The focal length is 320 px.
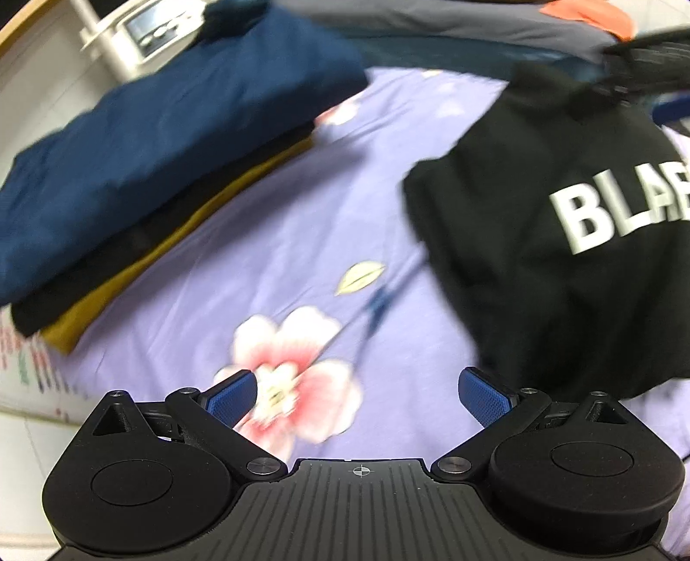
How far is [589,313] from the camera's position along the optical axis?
20.9cm

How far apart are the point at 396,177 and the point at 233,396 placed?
34.7 centimetres

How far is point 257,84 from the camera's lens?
286 millimetres

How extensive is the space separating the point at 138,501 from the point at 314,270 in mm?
319

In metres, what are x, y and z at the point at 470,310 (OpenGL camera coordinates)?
(0.115, -0.027, -0.287)

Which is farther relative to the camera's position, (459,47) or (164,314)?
(459,47)

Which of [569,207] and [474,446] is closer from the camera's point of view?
[474,446]

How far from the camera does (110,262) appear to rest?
35.1cm

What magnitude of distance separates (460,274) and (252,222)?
0.864ft

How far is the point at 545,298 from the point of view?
0.767ft

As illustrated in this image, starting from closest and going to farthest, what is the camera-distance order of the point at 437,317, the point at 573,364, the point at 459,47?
the point at 573,364 < the point at 437,317 < the point at 459,47

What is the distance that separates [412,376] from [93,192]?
37.4cm

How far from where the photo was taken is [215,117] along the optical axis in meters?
0.28

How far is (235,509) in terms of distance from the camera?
0.05 meters

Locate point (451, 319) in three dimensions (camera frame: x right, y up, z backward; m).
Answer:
(0.100, -0.036, -0.297)

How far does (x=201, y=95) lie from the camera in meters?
0.29

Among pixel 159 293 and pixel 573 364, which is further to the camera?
pixel 159 293

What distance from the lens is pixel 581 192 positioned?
0.22m

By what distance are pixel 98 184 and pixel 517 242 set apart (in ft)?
1.37

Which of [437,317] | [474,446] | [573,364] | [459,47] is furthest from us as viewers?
[459,47]

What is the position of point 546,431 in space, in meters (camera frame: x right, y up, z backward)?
(0.050, -0.037, -0.063)

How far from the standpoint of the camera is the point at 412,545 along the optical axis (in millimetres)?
39

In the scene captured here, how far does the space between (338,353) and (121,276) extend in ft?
1.05
